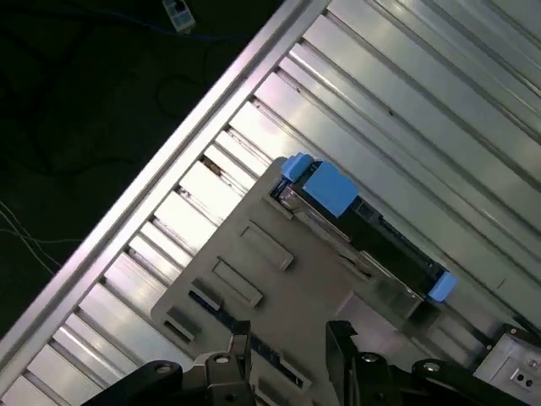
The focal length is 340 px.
Question: Point to the dark floor, then give the depth in inches. It may not be in the frame, in which case answer null.
Answer: (x=84, y=101), 45.8 in

